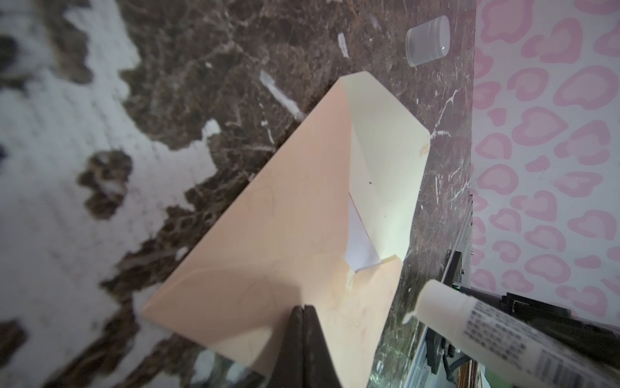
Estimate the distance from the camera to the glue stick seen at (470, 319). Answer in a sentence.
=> The distance between the lens and the glue stick seen at (470, 319) is 103 mm.
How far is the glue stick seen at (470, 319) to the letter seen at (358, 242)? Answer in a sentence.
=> The direct distance between the glue stick seen at (470, 319) and the letter seen at (358, 242) works out to 61 mm.
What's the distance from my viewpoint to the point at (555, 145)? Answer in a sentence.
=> The camera is separated from the point at (555, 145) by 435 mm.
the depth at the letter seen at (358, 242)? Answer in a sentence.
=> The estimated depth of the letter seen at (358, 242) from the camera is 131 mm.
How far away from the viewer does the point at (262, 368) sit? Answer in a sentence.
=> The z-distance from the camera to the point at (262, 368) is 85 mm.
